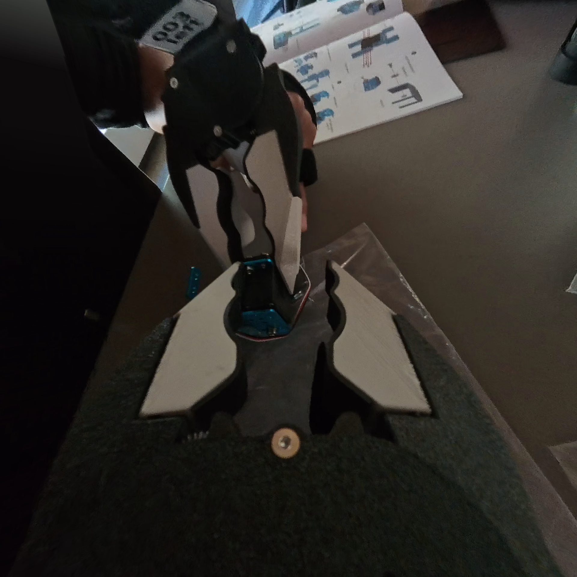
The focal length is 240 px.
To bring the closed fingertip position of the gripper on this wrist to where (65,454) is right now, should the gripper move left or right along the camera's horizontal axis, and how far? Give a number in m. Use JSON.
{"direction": "left", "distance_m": 0.048}

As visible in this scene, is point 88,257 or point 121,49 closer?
point 88,257

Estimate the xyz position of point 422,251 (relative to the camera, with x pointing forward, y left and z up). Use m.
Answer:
(0.188, -0.104, 0.029)

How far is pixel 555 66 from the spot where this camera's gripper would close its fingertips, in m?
0.314

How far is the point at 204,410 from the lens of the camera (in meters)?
0.063

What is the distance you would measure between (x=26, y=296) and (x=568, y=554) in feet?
1.165

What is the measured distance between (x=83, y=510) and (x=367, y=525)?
2.05 inches

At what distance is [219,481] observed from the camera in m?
0.046

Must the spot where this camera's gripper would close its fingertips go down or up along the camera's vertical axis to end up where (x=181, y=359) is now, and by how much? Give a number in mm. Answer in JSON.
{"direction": "down", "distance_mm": 37}

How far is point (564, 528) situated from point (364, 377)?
0.461 feet

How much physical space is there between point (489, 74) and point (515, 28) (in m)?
0.082

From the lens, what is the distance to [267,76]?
0.139 meters

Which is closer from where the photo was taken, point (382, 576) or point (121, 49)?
point (382, 576)

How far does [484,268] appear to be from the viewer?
169 mm

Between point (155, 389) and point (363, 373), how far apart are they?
5.9 centimetres

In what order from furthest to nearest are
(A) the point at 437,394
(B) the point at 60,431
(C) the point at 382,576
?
(B) the point at 60,431
(A) the point at 437,394
(C) the point at 382,576

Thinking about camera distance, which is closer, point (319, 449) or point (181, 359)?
point (319, 449)

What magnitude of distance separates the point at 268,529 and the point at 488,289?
18.9 cm

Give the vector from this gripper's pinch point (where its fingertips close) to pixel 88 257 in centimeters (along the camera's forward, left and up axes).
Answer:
(8.0, 19.0, 1.5)

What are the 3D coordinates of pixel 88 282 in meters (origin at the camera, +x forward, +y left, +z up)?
(0.230, 0.190, 0.005)

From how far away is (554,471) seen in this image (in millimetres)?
120

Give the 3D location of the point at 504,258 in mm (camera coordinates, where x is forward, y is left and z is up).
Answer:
(169, -150, 21)

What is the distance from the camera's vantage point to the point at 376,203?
21.9cm

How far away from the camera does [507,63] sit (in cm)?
24.7

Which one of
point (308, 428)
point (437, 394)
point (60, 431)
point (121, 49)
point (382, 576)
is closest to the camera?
point (382, 576)

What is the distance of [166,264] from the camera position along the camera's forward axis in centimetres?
26.0

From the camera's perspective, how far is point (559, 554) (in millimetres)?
108
